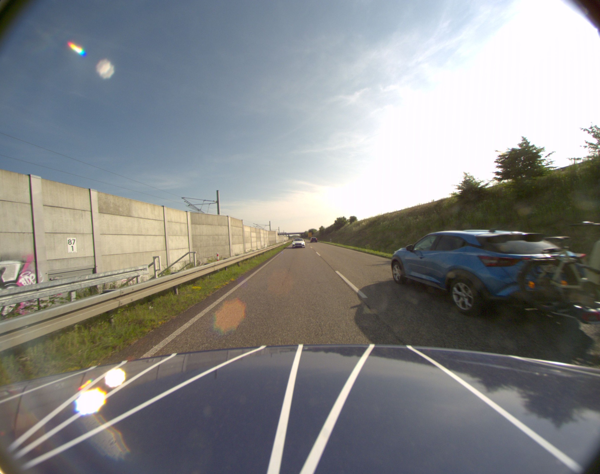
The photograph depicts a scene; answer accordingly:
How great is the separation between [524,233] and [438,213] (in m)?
10.9

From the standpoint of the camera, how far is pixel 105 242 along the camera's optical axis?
32.9 feet

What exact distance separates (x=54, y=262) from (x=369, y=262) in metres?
14.3

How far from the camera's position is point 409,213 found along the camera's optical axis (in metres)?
26.3

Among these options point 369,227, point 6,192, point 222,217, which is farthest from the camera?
point 369,227

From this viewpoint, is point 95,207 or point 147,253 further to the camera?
point 147,253

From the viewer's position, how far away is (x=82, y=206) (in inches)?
358

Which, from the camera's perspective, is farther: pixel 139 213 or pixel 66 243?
pixel 139 213

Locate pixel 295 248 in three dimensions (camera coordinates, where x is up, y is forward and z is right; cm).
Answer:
(-130, 2930, -80)

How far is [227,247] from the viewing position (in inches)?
858

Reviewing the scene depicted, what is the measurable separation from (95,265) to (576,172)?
80.0 ft

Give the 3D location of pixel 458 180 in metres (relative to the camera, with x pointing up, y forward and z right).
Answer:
(4.64, 16.54, 12.38)

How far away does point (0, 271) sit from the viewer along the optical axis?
6.51 metres

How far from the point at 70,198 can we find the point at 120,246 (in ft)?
9.82

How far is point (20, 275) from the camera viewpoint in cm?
694

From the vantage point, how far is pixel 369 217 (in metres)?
45.7

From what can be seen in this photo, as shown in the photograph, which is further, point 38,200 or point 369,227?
point 369,227

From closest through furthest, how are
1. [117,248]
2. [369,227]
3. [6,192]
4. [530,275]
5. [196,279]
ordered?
[530,275], [196,279], [6,192], [117,248], [369,227]

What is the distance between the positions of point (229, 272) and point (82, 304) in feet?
16.8

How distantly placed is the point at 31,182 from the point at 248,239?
29.5 meters

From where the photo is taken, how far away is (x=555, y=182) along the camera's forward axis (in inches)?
460

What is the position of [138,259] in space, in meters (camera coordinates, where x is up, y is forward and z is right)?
(-1.15, 12.01, -9.25)

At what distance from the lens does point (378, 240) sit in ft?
85.9
